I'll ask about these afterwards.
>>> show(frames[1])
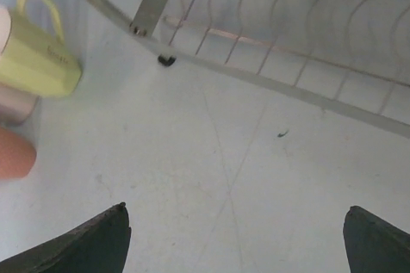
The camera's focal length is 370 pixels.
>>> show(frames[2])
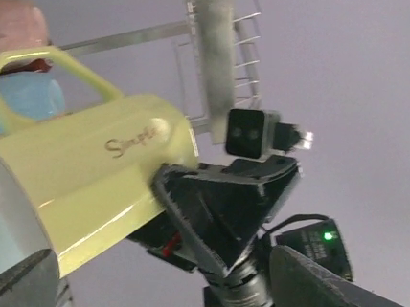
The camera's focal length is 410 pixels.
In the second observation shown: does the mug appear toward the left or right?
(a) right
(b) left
b
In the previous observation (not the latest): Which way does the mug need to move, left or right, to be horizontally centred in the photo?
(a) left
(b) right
b
